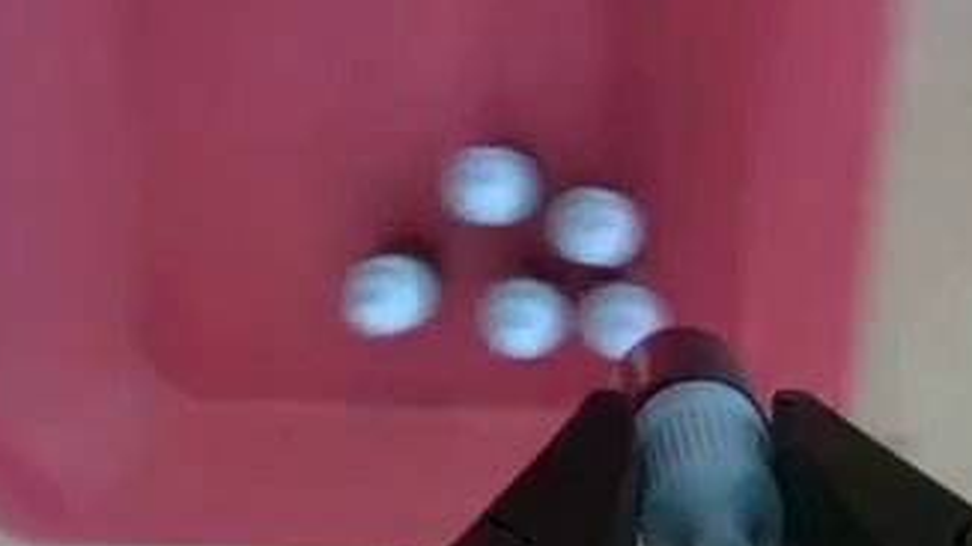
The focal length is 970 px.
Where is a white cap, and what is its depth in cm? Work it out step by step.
Location: (389, 299)
Edge pixels: (344, 295), (439, 295)
Size in pixels = 439 − 344 = 95 px
Physical size ≈ 2.2 cm
Distance = focal length × physical size / size in pixels = 970 × 2.2 / 95 = 22.5 cm
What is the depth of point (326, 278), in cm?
25.9
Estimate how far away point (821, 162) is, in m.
0.265
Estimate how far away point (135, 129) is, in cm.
24.7
